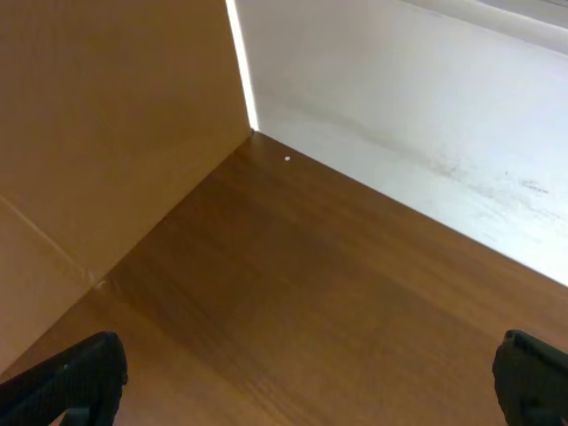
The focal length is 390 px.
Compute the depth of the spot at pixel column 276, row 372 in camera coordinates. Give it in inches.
22.1
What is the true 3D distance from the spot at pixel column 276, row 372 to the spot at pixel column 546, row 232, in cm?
45.7
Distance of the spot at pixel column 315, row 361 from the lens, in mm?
566
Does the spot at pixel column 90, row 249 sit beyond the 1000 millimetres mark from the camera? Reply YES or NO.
NO.
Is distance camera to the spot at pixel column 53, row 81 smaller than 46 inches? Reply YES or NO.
YES.
